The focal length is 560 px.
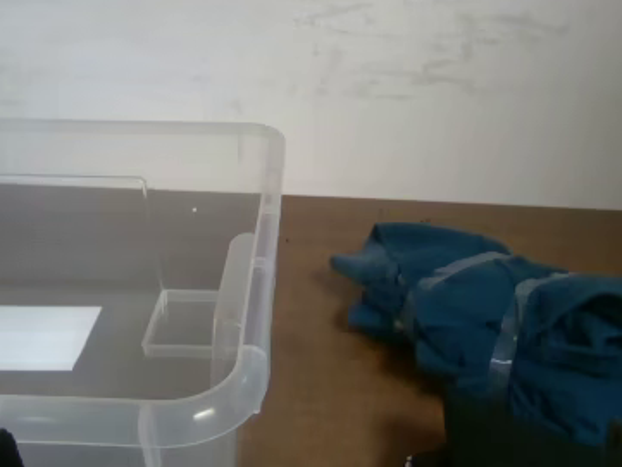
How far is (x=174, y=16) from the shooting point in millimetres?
551

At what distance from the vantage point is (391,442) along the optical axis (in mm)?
320

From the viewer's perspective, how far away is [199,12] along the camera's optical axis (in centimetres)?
54.9

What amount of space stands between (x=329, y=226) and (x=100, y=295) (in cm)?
23.7

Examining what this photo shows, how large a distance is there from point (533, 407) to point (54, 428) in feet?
0.783

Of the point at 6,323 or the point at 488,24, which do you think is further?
the point at 488,24

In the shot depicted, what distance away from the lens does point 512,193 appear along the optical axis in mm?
634

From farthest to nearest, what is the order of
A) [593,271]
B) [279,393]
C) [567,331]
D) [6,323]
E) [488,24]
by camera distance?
1. [488,24]
2. [593,271]
3. [6,323]
4. [279,393]
5. [567,331]

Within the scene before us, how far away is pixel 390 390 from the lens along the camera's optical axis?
35.9 cm

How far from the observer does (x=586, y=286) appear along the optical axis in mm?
301

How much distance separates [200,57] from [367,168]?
0.211 meters

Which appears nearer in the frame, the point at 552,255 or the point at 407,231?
the point at 407,231

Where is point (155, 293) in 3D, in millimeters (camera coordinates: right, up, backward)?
(-121, -47, -431)

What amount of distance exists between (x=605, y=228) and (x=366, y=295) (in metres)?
0.330

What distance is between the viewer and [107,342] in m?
0.379

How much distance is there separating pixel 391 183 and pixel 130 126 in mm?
329

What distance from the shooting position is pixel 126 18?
55.2 cm

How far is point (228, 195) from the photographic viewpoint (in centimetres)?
40.0

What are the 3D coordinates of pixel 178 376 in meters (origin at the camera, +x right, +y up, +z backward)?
(-0.086, -0.093, -0.356)

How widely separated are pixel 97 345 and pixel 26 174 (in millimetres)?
133

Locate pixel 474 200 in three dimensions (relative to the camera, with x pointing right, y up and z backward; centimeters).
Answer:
(18.3, 3.6, -63.9)

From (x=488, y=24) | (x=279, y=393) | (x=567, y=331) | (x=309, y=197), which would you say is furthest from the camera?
(x=309, y=197)

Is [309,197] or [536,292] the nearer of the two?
[536,292]
